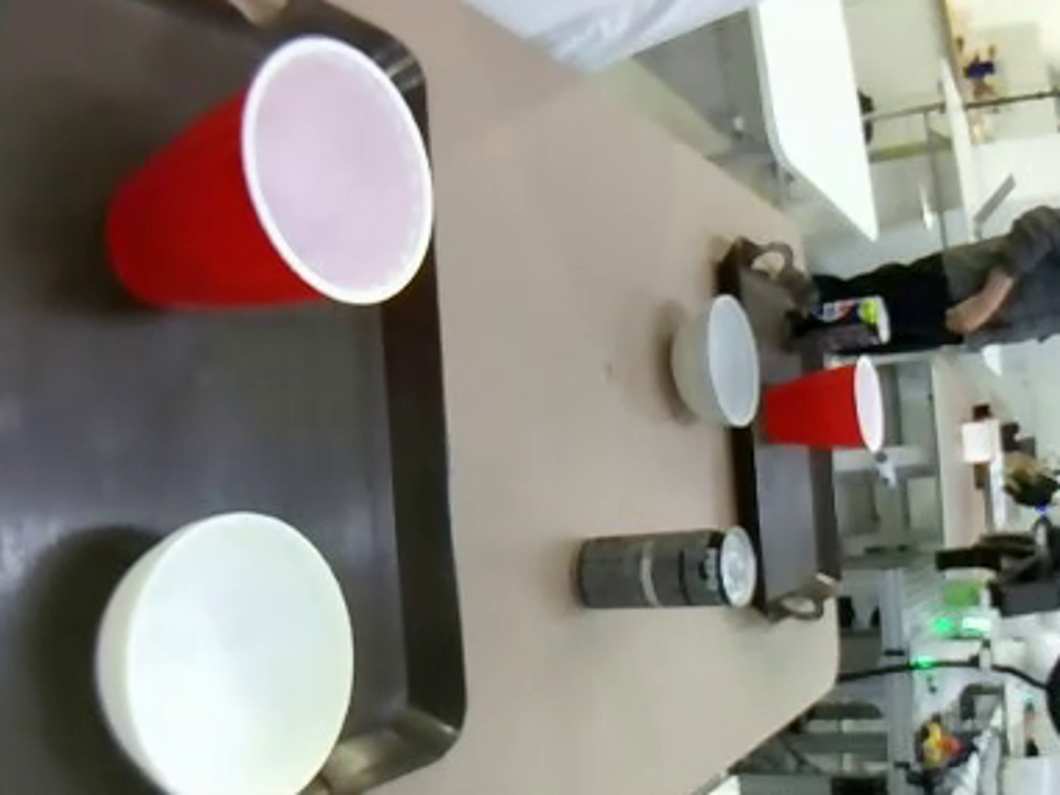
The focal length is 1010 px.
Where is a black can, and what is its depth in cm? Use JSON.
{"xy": [666, 571], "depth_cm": 66.1}
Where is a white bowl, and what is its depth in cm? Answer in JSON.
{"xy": [229, 660], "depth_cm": 37.4}
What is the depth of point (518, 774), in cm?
65.7
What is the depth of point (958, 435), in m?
2.776
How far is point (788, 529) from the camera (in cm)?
109.4
